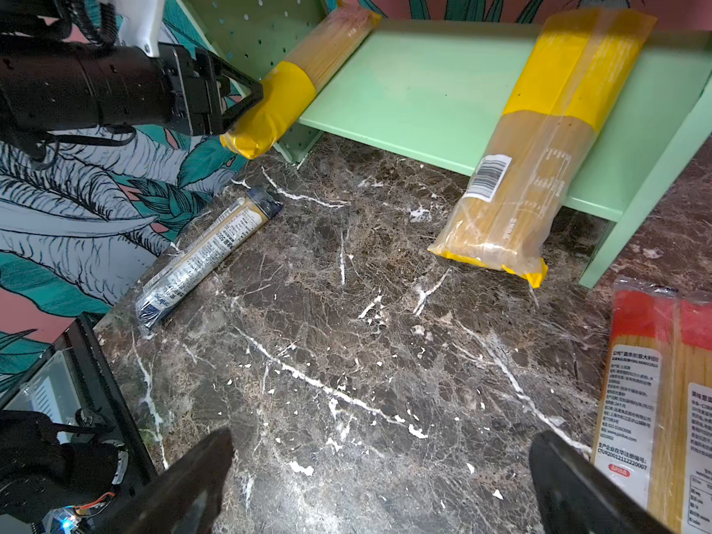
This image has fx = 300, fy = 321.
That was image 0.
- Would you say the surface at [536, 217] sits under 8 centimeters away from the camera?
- No.
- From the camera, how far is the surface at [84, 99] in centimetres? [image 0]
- 24.7 centimeters.
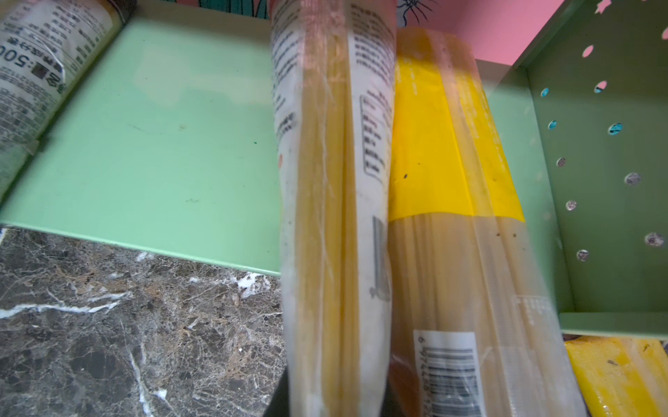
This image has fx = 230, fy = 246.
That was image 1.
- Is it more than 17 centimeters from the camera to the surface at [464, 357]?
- No.
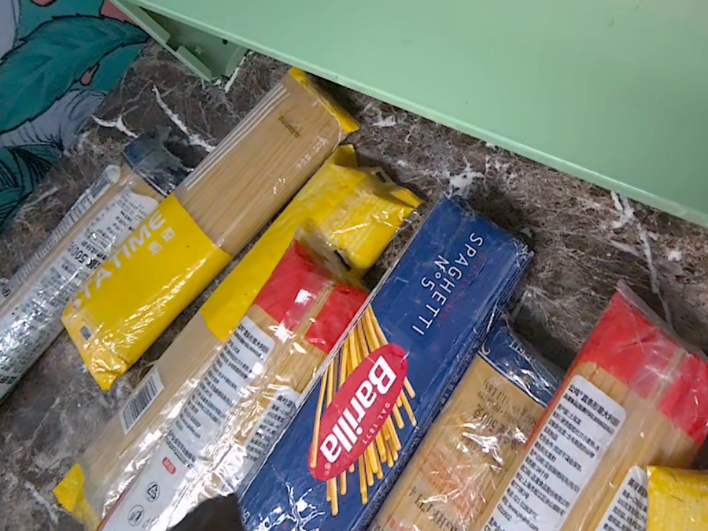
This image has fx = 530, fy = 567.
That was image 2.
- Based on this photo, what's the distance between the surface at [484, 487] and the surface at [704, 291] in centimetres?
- 17.5 centimeters.
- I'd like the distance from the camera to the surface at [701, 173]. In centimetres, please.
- 19.5 centimeters.
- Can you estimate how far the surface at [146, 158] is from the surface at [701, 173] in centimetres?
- 45.0 centimeters.
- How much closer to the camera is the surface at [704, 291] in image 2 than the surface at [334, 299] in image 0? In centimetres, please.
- 12.2 centimeters.
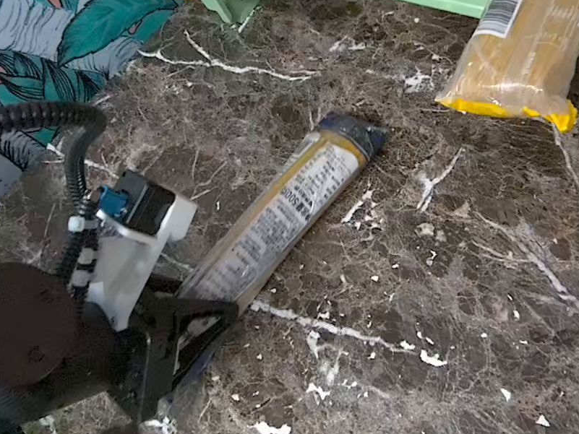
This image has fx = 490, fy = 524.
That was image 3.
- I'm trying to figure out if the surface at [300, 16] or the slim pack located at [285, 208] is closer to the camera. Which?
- The slim pack located at [285, 208].
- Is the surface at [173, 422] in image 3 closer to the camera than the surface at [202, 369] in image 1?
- No.
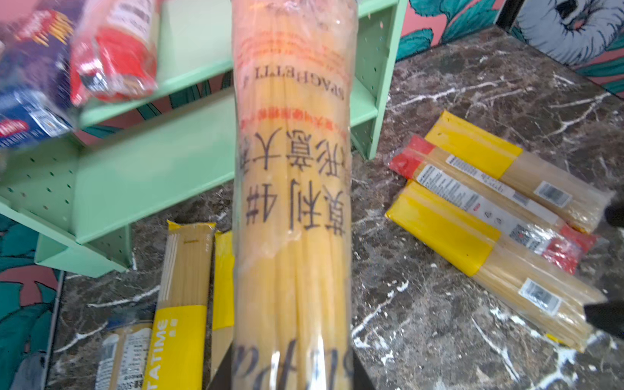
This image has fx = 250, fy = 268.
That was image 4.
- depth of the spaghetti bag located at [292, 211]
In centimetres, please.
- 7.6 centimeters.
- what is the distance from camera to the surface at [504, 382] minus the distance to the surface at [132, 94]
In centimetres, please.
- 12.5 centimeters.
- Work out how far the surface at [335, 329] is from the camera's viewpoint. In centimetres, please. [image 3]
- 41.3 centimeters.
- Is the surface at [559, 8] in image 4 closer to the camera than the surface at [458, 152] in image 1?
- No.
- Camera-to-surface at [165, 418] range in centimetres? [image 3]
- 44.8 centimeters.
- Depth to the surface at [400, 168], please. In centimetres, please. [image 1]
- 12.1 centimeters.
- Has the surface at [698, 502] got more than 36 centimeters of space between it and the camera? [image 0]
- No.
